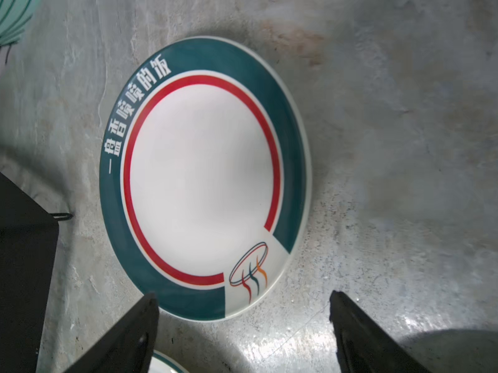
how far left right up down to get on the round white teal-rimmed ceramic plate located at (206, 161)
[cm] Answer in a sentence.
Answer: Move 3.1 cm left and 2.2 cm up to align with the round white teal-rimmed ceramic plate located at (206, 161).
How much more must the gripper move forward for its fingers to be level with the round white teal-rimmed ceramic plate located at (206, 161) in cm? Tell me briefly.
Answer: 11.2 cm from the fingertips.
